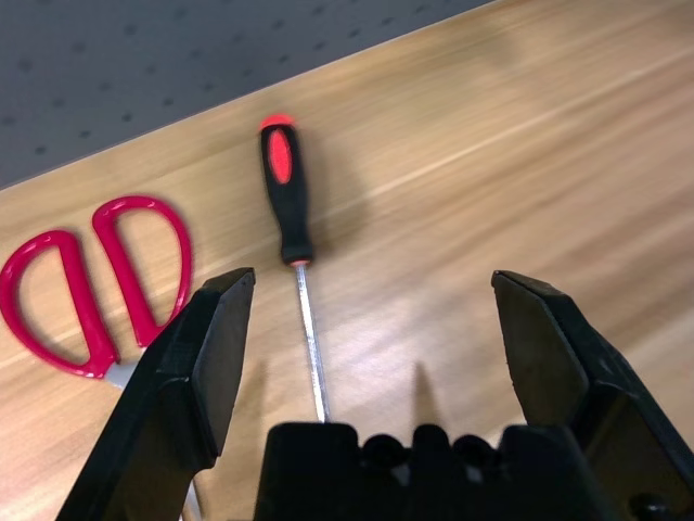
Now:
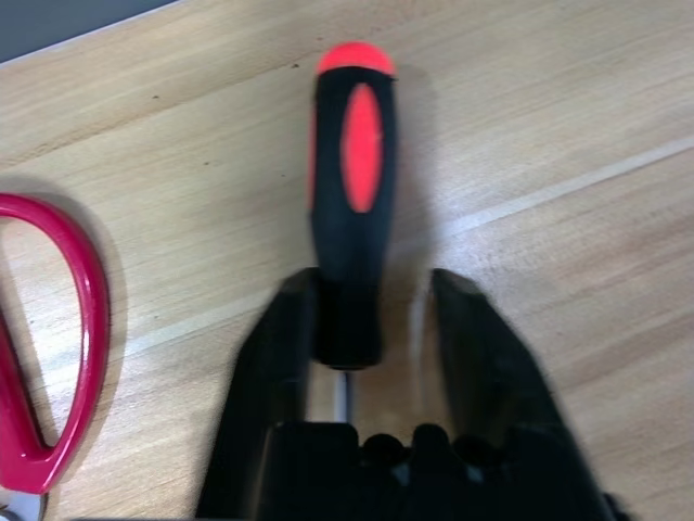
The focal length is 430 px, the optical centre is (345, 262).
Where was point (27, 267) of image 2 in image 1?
[144, 236]
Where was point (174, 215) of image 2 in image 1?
[225, 202]
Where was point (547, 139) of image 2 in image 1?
[411, 148]
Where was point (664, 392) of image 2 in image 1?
[489, 253]
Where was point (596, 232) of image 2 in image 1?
[443, 185]
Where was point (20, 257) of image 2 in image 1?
[140, 232]
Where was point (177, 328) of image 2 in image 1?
[231, 256]
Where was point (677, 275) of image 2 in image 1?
[485, 199]
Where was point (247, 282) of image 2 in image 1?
[268, 229]
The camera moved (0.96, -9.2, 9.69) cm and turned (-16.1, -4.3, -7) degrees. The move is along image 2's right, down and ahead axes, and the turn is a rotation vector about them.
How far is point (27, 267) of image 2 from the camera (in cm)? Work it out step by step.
Match in image 1: (144, 236)
Lens distortion: small
With the camera's turn undone = (144, 236) rotated by (16.1, 4.3, 7) degrees = (183, 88)
Parallax in y = 88 - 267 = -179 px
Pixels from centre = 88 - 262 = -174 px
Depth = (focal length * move down - pixels from centre * move ahead) / parallax = (430 * (-9.2) - (-174) * 9.69) / (-179) = (-3956 - (-1686.06)) / (-179) = -2269.94 / (-179) = 12.7 cm
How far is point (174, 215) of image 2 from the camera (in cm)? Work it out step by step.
Match in image 1: (225, 202)
Lens distortion: small
With the camera's turn undone = (225, 202) rotated by (16.1, 4.3, 7) degrees = (267, 59)
Parallax in y = 59 - 215 = -156 px
Pixels from centre = 59 - 262 = -203 px
Depth = (focal length * move down - pixels from centre * move ahead) / parallax = (430 * (-9.2) - (-203) * 9.69) / (-156) = (-3956 - (-1967.07)) / (-156) = -1988.93 / (-156) = 12.7 cm
